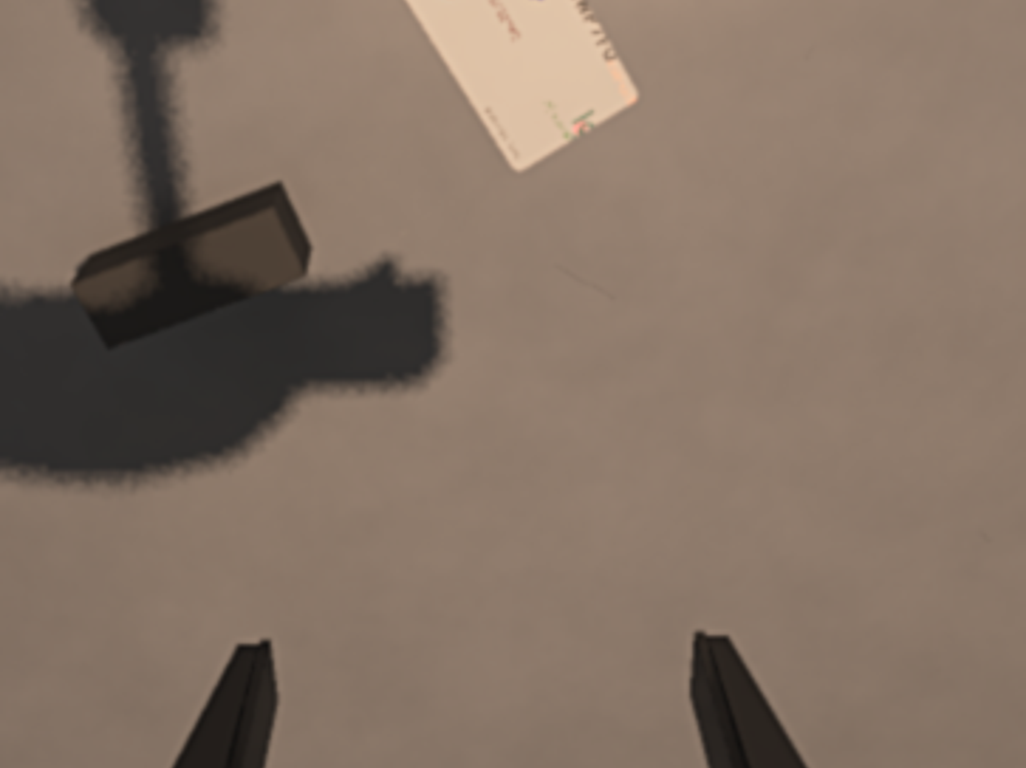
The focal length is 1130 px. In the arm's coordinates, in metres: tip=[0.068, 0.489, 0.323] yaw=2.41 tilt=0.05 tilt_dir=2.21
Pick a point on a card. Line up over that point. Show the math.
Card: pixel (518, 32)
Spot straight below the gripper: (433, 125)
Offset right in the picture ~ 0.033 m
Offset up in the picture ~ 0.034 m
Picture right, in the arm's axes = (cos(yaw), sin(yaw)) = (cos(2.41), sin(2.41)) = (-0.744, 0.668)
Picture up, in the arm's axes = (-sin(yaw), cos(yaw)) = (-0.668, -0.744)
Move = offset right * picture right + offset up * picture up = 0.033 * (-0.744, 0.668) + 0.034 * (-0.668, -0.744) = (-0.047, -0.003) m
New position = tip + move = (0.068, 0.489) + (-0.047, -0.003) = (0.021, 0.486) m
Length of the move = sqrt((-0.047)**2 + (-0.003)**2) = 0.047 m
Lined up before moving (within 0.02 m)? 0.047 >= 0.02, so no
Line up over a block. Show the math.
Block: pixel (193, 266)
Spot straight below the gripper: (433, 125)
Offset right in the picture ~ -0.090 m
Offset up in the picture ~ -0.039 m
Picture right, in the arm's axes = (cos(yaw), sin(yaw)) = (cos(2.41), sin(2.41)) = (-0.744, 0.668)
Picture up, in the arm's axes = (-sin(yaw), cos(yaw)) = (-0.668, -0.744)
Move = offset right * picture right + offset up * picture up = -0.090 * (-0.744, 0.668) + (-0.039) * (-0.668, -0.744) = (0.093, -0.031) m
New position = tip + move = (0.068, 0.489) + (0.093, -0.031) = (0.161, 0.458) m
Length of the move = sqrt(0.093**2 + (-0.031)**2) = 0.098 m
Lined up before moving (within 0.02 m)? 0.098 >= 0.02, so no
